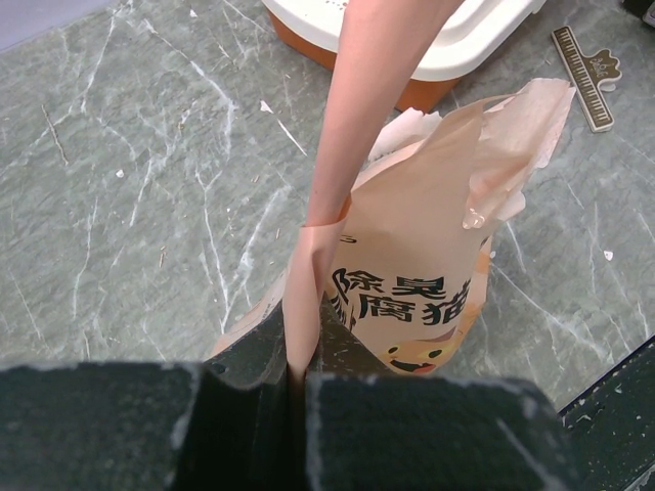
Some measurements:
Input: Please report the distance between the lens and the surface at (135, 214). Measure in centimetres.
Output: Roughly 41.8 cm
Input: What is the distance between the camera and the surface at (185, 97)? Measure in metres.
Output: Roughly 0.474 m
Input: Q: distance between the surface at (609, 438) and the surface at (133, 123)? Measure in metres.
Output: Roughly 0.559 m
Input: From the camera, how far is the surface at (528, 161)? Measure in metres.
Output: Roughly 0.185 m
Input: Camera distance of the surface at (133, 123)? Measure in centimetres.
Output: Roughly 46.4 cm
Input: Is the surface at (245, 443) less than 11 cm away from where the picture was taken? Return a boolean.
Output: True
